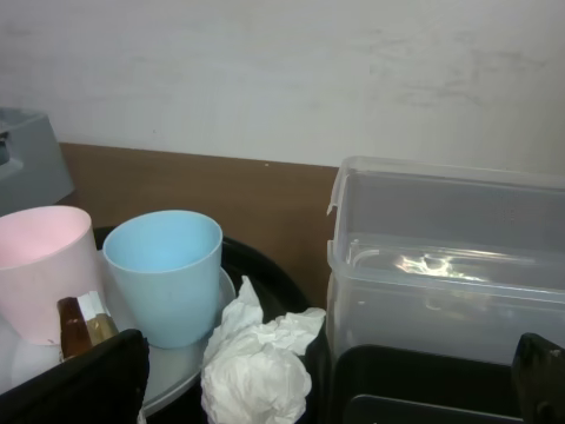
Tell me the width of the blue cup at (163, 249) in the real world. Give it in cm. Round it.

7

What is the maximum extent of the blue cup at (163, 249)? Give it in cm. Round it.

10

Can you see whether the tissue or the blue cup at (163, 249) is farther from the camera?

blue cup

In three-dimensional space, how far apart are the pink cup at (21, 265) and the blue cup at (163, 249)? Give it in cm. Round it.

9

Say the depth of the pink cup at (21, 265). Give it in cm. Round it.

23

